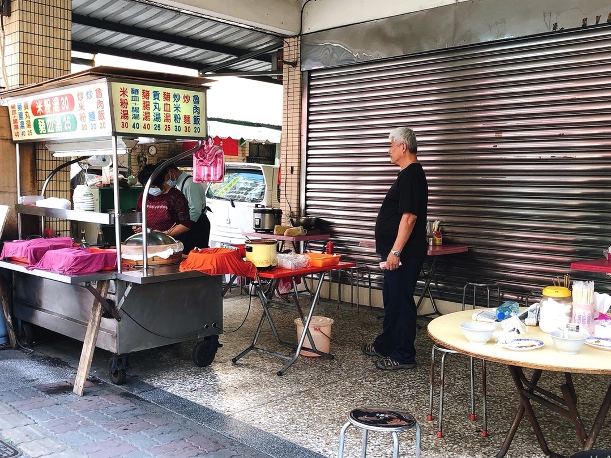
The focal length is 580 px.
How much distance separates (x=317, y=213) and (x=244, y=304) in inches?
67.7

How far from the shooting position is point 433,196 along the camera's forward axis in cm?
722

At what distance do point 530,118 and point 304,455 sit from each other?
4.51m

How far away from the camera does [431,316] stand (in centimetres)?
734

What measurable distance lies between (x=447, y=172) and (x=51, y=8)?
477cm

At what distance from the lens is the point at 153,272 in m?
4.68

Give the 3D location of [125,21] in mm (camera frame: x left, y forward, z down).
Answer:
(2610, 8684, -3034)

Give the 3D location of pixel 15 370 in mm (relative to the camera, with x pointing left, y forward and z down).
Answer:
(2512, 5233, 1230)

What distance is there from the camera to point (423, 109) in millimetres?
7276

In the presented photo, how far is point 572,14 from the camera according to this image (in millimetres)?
5800

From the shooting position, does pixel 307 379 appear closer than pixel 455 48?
Yes

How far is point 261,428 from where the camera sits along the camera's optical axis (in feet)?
13.0

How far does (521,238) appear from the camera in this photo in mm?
6386

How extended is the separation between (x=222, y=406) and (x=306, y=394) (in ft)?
2.14

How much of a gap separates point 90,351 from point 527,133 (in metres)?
4.88

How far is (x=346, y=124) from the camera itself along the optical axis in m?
8.26

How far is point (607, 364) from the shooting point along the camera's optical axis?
2412 millimetres

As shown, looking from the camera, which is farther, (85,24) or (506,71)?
(85,24)

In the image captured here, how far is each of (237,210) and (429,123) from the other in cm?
380

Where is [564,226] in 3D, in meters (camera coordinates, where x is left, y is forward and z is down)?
(-2.75, 6.03, -0.03)

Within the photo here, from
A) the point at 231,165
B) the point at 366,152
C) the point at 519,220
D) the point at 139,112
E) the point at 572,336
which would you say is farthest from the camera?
the point at 231,165

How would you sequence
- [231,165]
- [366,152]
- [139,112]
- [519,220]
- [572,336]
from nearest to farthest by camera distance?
[572,336] → [139,112] → [519,220] → [366,152] → [231,165]
